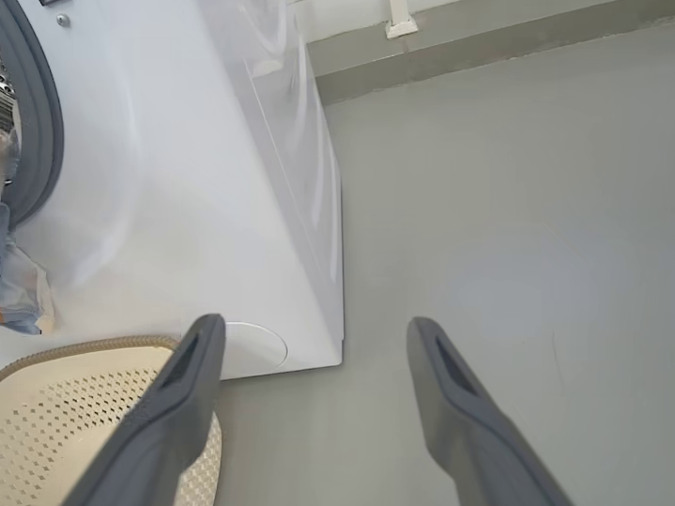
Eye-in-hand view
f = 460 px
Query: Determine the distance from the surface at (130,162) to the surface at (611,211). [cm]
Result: It's about 59.5cm.
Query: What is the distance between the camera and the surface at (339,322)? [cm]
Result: It's roughly 55.2cm from the lens.
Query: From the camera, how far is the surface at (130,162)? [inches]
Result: Maybe 14.2in.
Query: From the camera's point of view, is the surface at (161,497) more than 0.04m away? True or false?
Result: True.
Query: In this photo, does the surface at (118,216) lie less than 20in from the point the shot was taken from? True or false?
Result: True.
